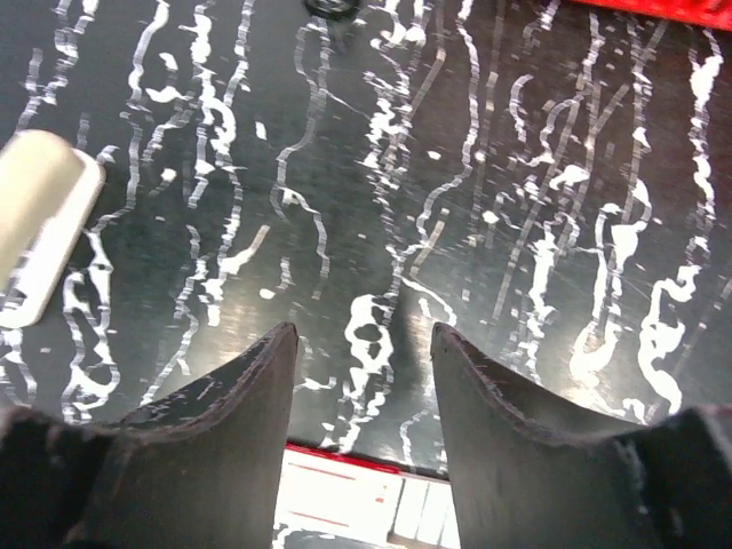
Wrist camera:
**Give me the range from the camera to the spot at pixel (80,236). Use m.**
about 0.258 meters

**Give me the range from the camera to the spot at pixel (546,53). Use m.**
about 0.265 meters

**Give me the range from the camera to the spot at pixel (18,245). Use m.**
about 0.223 meters

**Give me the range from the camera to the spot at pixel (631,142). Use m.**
about 0.263 meters

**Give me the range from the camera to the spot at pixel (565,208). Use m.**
about 0.261 meters

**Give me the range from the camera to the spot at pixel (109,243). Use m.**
about 0.258 meters

